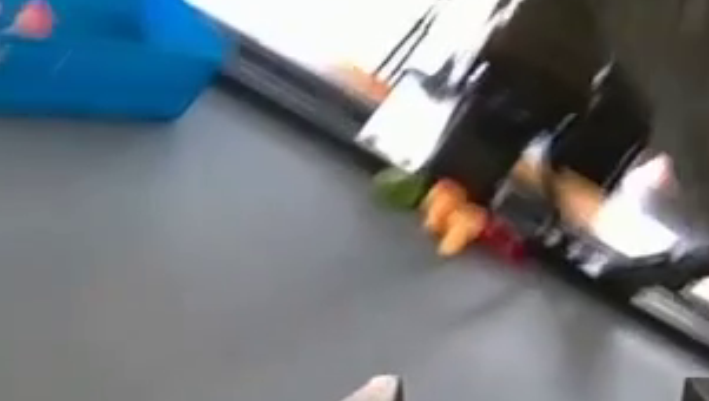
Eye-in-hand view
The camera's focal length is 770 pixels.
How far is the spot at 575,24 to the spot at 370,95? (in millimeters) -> 186 mm
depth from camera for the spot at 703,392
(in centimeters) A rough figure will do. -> 9 cm
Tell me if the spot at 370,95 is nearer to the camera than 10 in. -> No
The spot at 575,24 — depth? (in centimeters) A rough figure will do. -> 49 cm
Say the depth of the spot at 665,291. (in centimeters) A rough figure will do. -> 58 cm
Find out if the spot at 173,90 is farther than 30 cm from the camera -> Yes
